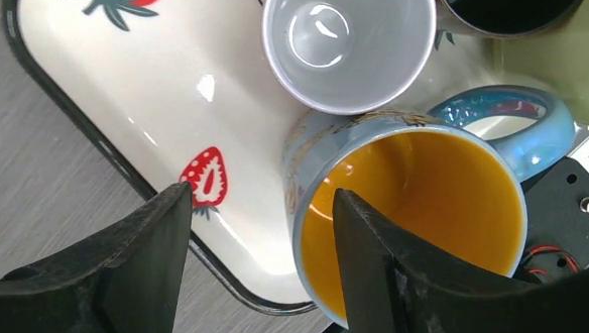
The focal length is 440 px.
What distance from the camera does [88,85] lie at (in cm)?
24.6

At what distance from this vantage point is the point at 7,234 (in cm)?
27.4

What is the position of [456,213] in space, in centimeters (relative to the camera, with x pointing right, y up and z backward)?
(7.2, -2.1, -20.0)

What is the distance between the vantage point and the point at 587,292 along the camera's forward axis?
1.50 inches

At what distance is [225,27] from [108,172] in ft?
0.380

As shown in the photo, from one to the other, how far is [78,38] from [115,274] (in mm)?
210

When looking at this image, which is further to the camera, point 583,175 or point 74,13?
point 583,175

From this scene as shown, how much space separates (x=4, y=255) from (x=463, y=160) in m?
0.284

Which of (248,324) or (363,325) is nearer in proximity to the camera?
(363,325)

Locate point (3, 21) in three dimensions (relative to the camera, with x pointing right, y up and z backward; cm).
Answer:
(-16.2, 8.0, -22.8)

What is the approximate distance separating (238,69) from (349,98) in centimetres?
9.5

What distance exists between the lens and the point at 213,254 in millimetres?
276

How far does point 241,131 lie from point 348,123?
0.334 feet

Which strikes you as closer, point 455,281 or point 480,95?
point 455,281

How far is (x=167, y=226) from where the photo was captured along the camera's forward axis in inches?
4.52

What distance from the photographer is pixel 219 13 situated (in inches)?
9.67

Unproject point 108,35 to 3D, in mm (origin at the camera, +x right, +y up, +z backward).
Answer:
(-108, 76, -243)

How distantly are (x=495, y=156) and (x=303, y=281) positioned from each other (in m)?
0.082

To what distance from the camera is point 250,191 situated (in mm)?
273

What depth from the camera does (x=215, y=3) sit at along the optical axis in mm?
244

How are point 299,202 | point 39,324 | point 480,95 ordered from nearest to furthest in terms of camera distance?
point 39,324 → point 299,202 → point 480,95

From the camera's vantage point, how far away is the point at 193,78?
0.831 ft

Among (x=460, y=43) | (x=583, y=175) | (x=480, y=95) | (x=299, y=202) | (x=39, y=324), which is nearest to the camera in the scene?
(x=39, y=324)
